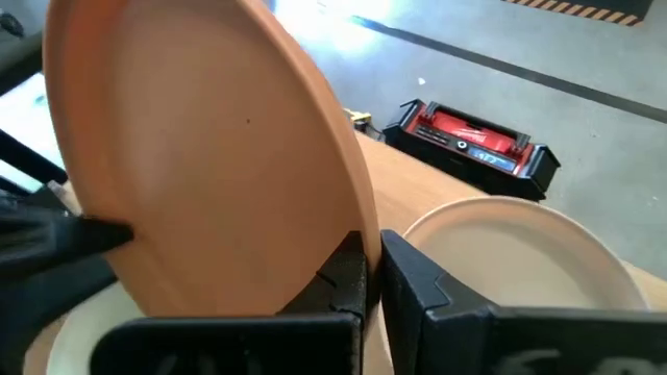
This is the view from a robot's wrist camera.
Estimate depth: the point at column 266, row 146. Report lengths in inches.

4.9 inches

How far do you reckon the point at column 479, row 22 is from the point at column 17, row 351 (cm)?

228.7 centimetres

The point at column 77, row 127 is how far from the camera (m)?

0.166 metres

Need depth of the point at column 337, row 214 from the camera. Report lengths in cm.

11.3 centimetres

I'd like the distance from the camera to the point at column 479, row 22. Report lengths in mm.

1954 millimetres

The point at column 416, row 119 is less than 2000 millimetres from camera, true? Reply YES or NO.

YES

